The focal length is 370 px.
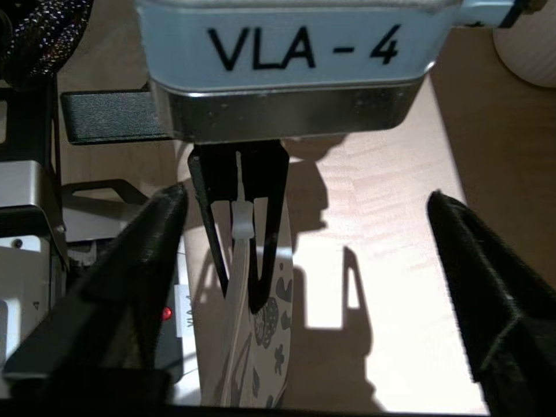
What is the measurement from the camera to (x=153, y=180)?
43.78 inches

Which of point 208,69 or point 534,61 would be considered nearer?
point 208,69

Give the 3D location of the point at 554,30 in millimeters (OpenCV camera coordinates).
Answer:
(193, -124, 257)

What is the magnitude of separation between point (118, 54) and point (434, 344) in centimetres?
131.8

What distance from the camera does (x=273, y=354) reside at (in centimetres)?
19.6

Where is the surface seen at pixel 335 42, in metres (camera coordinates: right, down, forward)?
(0.008, -0.022, 0.049)

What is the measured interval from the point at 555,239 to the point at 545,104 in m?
0.112

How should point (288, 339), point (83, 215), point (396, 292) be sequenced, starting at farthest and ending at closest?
point (83, 215), point (396, 292), point (288, 339)

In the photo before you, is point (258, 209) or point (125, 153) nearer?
point (258, 209)

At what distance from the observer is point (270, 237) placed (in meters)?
0.155

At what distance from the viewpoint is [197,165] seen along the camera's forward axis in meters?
0.139

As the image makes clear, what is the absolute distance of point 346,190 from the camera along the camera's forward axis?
281 mm

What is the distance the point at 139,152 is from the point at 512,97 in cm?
103.7

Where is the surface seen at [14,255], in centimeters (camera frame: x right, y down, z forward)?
(-25.3, 4.5, 35.5)

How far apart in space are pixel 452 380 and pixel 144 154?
1.065 meters

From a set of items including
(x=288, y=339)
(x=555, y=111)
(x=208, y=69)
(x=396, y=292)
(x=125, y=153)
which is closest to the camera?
(x=208, y=69)

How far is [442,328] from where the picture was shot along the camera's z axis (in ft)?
0.848

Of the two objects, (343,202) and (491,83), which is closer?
(343,202)

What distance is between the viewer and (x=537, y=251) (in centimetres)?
27.3

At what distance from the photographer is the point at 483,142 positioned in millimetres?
293

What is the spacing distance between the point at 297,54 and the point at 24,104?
0.509m

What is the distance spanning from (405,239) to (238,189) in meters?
0.176

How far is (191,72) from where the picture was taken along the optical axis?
1.91 inches
